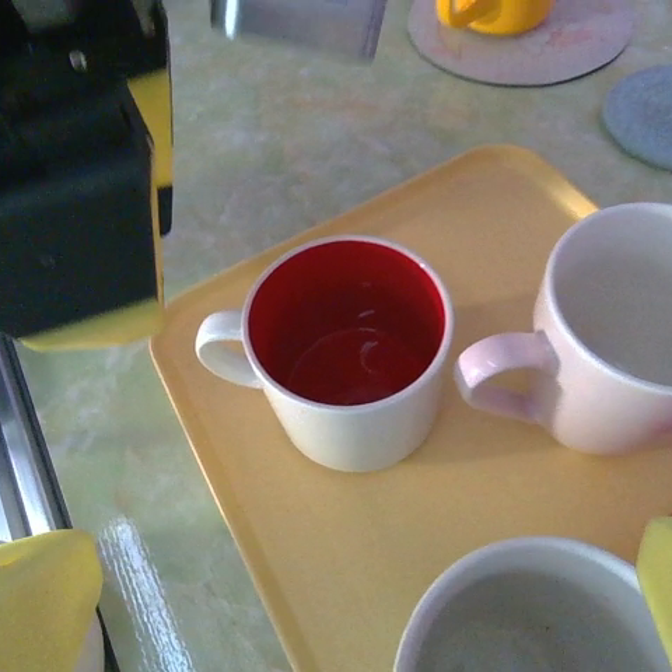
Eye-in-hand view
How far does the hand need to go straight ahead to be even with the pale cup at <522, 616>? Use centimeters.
Looks like 7.8 cm.
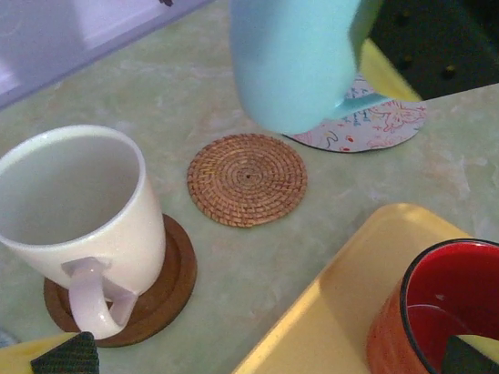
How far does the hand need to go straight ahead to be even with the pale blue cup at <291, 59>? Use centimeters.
Looks like 11.4 cm.
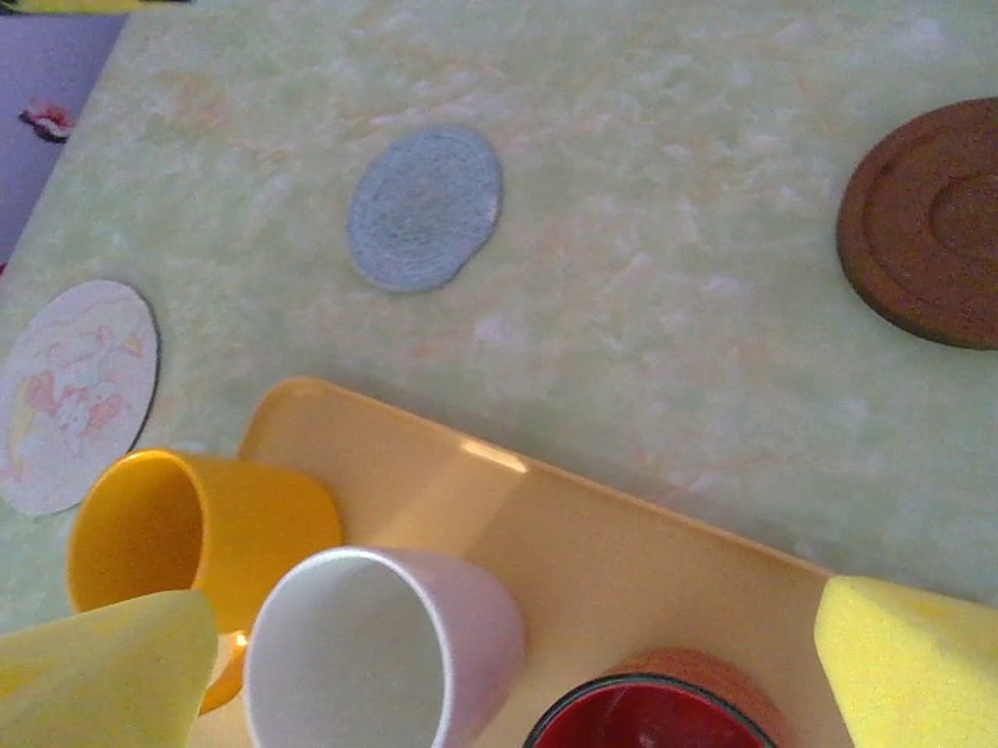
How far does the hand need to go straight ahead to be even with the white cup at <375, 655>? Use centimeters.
Looks like 11.4 cm.
